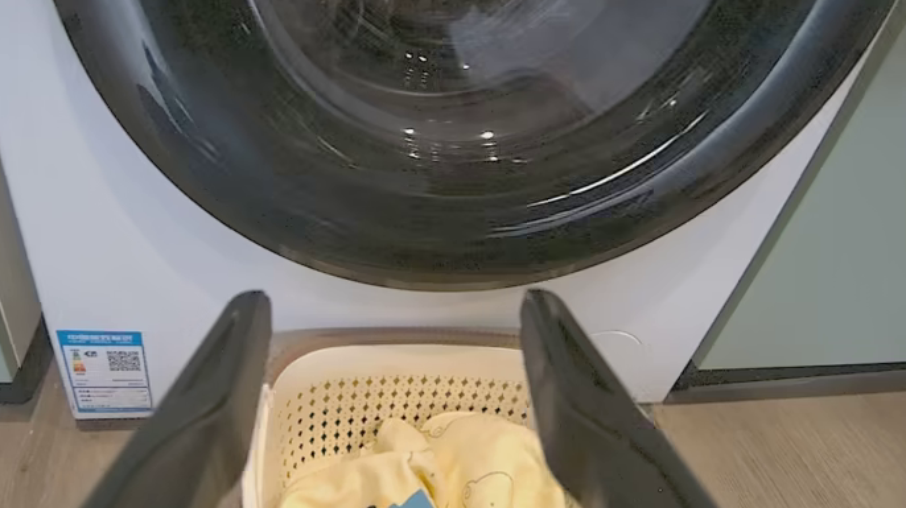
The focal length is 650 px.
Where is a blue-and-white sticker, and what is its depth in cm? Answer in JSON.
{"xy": [103, 358], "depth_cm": 55.5}
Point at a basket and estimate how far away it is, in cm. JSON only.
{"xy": [362, 378], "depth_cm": 57.5}
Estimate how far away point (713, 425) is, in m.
0.72
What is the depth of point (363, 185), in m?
0.44
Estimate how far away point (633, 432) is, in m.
0.07
